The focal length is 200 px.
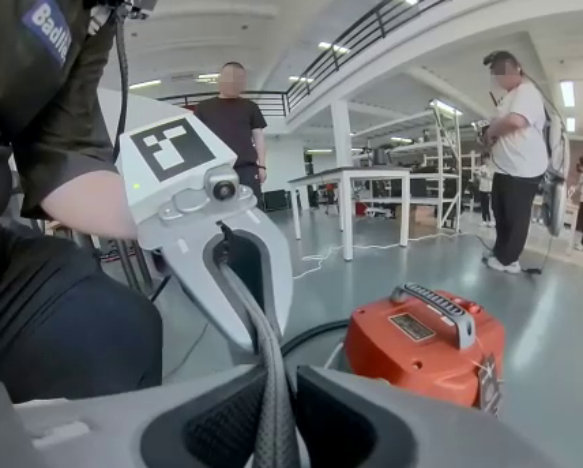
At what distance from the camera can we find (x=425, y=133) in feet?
7.532

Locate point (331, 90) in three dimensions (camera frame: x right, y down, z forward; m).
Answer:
(0.770, -2.728, 3.556)

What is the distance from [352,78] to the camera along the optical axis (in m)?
3.018

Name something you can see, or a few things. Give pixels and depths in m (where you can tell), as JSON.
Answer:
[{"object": "band", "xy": [269, 457]}, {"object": "vacuum", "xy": [422, 340], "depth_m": 0.203}]

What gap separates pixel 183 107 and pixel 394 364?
246.75 inches

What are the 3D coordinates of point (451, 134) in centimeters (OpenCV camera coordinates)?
(217.0, -141.0, 233.4)

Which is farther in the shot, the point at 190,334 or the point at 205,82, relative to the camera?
the point at 205,82

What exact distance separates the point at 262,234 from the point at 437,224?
9.767 ft

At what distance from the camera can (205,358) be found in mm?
669

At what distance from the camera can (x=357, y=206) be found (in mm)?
3843

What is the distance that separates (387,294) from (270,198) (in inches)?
228.71

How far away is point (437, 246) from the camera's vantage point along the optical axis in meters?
1.715

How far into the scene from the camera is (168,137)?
159 mm

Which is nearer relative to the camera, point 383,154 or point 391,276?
point 391,276

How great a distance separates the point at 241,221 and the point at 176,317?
3.565 ft

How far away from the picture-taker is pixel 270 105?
557.4 cm

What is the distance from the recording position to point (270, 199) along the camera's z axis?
21.383ft

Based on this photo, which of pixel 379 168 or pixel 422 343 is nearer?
pixel 422 343
